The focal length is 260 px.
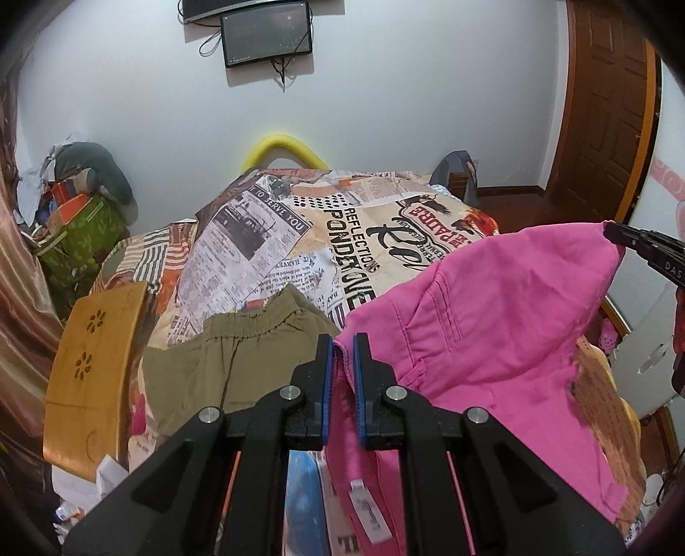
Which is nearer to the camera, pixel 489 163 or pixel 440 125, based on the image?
pixel 440 125

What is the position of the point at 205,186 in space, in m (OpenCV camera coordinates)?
(-0.755, -0.490, 1.233)

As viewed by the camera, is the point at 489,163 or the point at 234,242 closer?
the point at 234,242

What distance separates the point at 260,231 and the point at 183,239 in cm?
40.3

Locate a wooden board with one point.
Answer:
(92, 377)

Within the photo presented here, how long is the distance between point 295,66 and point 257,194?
890mm

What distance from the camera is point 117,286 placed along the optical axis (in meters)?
0.556

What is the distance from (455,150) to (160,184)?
5.681 ft

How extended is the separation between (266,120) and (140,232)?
1.034 meters

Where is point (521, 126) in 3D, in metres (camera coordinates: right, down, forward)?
(1.308, -1.106, 1.375)

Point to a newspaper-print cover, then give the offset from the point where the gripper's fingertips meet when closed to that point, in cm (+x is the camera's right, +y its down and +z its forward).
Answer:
(342, 231), offset (-0.2, -12.9, 41.6)

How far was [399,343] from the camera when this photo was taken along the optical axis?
0.135 m

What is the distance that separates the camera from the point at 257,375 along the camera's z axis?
34.7 centimetres

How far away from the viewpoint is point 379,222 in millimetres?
561

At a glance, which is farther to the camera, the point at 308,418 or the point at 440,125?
the point at 440,125

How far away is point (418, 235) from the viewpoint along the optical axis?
518 mm

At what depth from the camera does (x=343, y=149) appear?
131.5 cm

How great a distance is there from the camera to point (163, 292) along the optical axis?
0.618 m

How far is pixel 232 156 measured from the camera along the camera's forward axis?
1.178 meters
